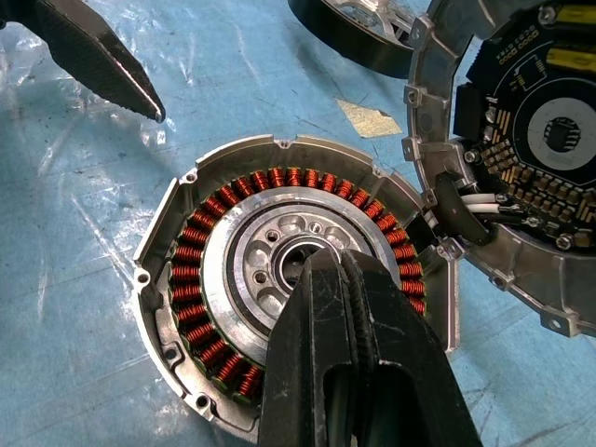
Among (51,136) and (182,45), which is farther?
(182,45)

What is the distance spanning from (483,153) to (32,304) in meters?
0.142

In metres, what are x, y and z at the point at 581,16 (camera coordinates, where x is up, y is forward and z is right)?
(0.039, 0.069, 0.055)

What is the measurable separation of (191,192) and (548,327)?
103 millimetres

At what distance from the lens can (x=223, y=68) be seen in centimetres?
18.6

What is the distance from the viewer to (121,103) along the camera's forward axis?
0.136 metres

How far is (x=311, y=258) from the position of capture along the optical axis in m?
0.092

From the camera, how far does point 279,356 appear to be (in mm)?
64

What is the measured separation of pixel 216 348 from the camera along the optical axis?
9.6 centimetres

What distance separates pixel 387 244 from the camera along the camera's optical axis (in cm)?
11.9

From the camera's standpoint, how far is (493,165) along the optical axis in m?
0.098

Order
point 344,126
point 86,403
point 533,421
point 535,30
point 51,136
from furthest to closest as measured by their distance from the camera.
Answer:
1. point 344,126
2. point 51,136
3. point 533,421
4. point 86,403
5. point 535,30

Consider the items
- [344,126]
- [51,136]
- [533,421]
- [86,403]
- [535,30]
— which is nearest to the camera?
[535,30]

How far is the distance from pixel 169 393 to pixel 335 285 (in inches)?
2.74

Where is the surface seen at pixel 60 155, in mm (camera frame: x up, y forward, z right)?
(26, 144, -91)

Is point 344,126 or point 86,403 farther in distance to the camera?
point 344,126

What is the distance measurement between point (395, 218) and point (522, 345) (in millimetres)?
72

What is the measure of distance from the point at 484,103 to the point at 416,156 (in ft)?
0.084

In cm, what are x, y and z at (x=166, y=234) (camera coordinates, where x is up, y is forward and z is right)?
(-0.3, 10.9, -3.8)

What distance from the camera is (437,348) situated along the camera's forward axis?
6.3cm

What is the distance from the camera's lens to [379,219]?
0.126 meters

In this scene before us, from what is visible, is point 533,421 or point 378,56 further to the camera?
point 378,56

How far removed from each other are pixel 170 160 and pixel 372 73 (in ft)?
0.403
